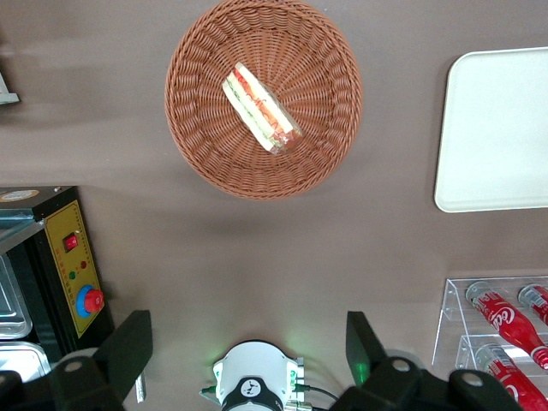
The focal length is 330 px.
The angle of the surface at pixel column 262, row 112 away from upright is 52°.
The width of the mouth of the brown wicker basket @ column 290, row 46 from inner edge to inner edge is 10.8 inches.
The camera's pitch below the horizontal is 69°.
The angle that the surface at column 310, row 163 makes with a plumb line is 38°.
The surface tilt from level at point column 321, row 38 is 64°.
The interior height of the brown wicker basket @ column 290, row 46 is 1.8 inches.
